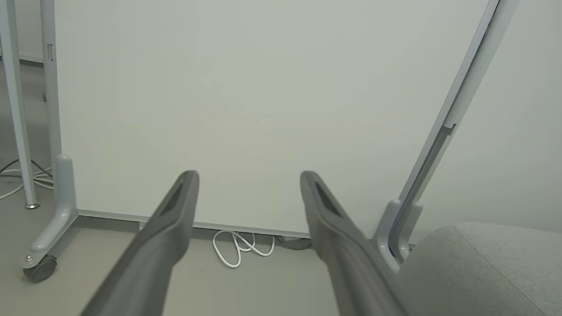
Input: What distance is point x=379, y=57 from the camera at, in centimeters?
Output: 67.3 centimeters.
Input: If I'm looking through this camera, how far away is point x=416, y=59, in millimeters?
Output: 691 millimeters.
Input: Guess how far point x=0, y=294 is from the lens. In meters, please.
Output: 0.520 meters.
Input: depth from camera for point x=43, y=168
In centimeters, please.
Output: 96.5 centimeters.
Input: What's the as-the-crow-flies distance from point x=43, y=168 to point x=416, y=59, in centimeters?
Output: 132.1 centimeters.
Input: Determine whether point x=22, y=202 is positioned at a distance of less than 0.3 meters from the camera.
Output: No.
